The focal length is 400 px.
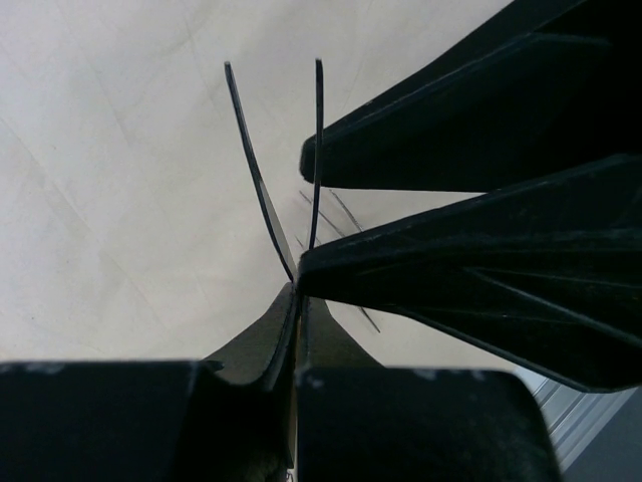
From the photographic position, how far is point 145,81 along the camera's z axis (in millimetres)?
313

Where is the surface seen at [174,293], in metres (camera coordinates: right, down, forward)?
(-0.122, 0.041, 0.332)

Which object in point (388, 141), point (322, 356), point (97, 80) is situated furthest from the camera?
point (97, 80)

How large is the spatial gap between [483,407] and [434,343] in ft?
1.179

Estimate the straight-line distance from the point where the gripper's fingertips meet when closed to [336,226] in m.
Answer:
0.198

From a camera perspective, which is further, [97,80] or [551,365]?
[97,80]

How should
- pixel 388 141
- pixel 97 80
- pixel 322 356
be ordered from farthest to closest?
pixel 97 80 > pixel 388 141 > pixel 322 356

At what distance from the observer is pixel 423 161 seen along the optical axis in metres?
0.112

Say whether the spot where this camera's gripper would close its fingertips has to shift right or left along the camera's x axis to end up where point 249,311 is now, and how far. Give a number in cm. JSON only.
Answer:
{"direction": "left", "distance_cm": 5.5}

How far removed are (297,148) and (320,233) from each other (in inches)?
2.95

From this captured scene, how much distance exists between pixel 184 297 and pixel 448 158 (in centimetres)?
27.7

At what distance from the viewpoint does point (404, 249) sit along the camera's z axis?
0.079 metres

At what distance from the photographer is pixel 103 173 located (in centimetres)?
31.5

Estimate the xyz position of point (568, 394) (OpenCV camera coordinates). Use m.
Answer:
(0.257, 0.153, 0.401)

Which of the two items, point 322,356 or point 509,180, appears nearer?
point 322,356

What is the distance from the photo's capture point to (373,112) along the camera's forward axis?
0.099 metres

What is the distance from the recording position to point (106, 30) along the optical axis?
305mm

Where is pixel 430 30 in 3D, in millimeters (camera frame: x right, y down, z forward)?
(97, -186, 339)

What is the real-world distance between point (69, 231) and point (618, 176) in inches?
14.02

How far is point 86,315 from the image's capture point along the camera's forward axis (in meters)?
0.324

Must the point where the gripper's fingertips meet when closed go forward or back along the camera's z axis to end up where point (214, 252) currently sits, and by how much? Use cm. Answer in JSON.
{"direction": "forward", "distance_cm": 18.4}

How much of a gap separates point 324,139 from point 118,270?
0.278m

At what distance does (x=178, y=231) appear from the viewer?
0.327 meters

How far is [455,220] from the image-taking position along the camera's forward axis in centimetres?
7.4

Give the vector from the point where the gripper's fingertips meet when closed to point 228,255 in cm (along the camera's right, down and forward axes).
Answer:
(-7.2, -0.9, 18.5)

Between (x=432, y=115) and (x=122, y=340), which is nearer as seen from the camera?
(x=432, y=115)

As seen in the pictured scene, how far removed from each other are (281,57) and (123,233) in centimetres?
19.4
